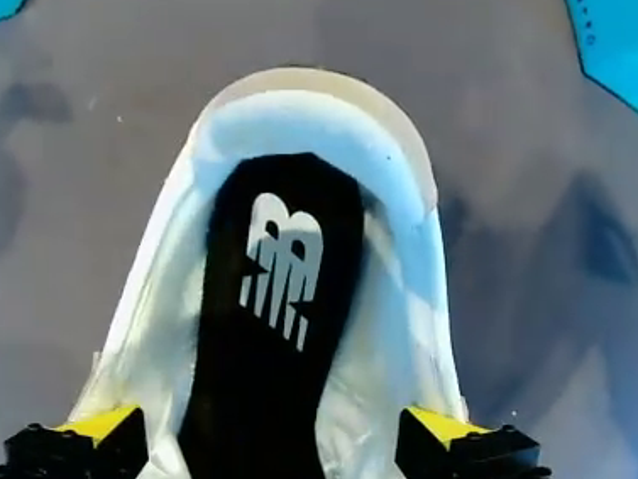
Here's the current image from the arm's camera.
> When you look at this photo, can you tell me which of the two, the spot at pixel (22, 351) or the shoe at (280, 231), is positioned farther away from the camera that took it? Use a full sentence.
Given the spot at pixel (22, 351) and the shoe at (280, 231), the farther one from the lens is the spot at pixel (22, 351).
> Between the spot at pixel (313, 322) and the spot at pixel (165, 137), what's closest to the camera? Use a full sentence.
The spot at pixel (313, 322) and the spot at pixel (165, 137) differ in depth, and the closer of them is the spot at pixel (313, 322).
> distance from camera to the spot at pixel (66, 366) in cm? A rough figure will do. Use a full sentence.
The camera is separated from the spot at pixel (66, 366) by 17 cm.
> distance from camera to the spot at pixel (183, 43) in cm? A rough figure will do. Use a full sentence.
The distance from the camera to the spot at pixel (183, 43) is 17 cm.
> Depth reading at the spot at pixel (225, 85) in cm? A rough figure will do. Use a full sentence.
Seen from the camera, the spot at pixel (225, 85) lies at a depth of 17 cm.
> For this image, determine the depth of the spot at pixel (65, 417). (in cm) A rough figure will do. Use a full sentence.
The range from the camera to the spot at pixel (65, 417) is 17 cm.
